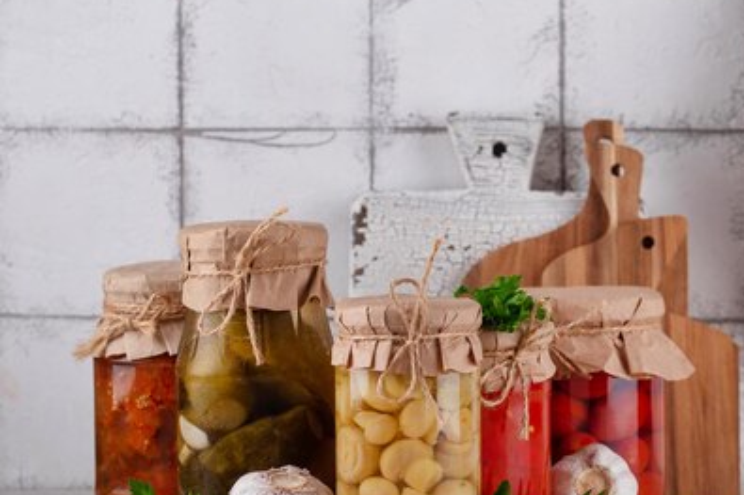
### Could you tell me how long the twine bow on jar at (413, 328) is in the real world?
Approximately 0.09 m

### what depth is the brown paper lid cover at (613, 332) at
Approximately 1.41 m

